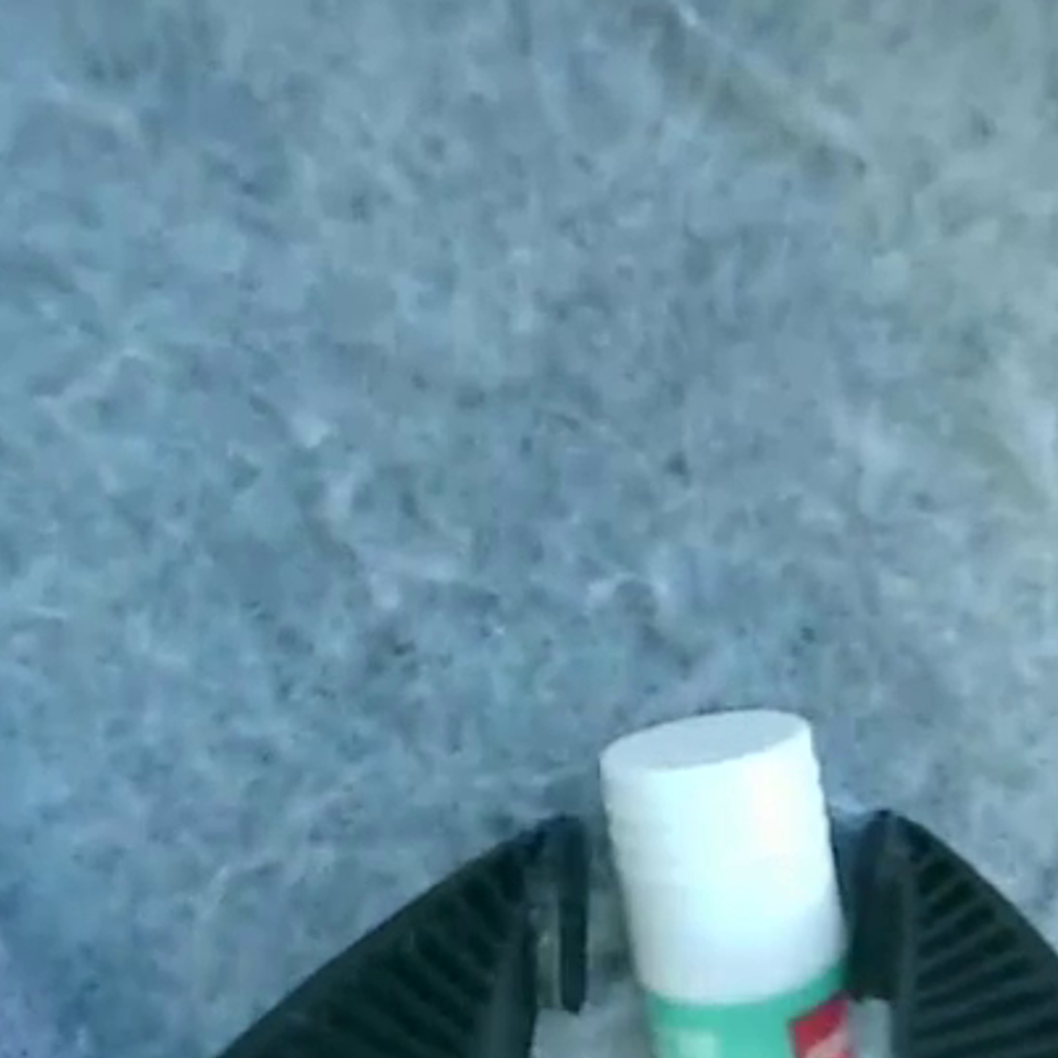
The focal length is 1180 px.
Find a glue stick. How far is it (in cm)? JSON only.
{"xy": [714, 796], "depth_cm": 11.4}
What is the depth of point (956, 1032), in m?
0.096
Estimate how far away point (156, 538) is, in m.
0.124
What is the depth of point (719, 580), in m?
0.125
